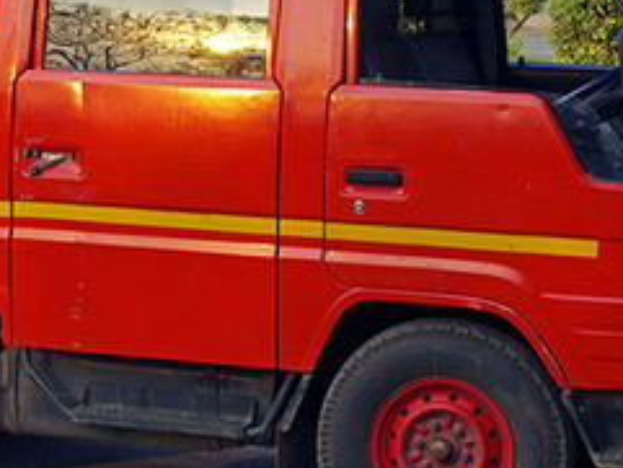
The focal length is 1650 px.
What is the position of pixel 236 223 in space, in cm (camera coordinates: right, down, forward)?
(-26, -4, 583)

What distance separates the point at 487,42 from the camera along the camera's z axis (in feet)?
22.5

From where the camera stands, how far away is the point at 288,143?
18.8 feet

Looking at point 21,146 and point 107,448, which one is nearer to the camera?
point 21,146

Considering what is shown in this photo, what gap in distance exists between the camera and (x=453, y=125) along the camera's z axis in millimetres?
5597

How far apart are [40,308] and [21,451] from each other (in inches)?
55.8

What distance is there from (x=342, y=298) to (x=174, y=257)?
63 centimetres

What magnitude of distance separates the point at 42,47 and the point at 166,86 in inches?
20.8

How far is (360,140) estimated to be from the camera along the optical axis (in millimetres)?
5685

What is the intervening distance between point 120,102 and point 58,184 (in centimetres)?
39

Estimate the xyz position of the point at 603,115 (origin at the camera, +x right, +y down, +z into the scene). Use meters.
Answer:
(1.06, -0.44, 6.15)

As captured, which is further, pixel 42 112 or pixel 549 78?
pixel 549 78

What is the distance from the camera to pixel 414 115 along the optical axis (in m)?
5.63

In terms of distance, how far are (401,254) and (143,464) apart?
6.48 feet

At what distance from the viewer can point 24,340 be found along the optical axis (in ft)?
20.2

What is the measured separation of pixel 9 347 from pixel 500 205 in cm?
195

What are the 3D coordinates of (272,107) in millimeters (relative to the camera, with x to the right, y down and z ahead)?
(-135, -441, 5748)

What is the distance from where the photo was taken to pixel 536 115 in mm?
5544

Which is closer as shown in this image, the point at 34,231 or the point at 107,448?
the point at 34,231

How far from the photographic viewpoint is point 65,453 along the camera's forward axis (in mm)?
7270

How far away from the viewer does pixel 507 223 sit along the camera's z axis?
5586 mm
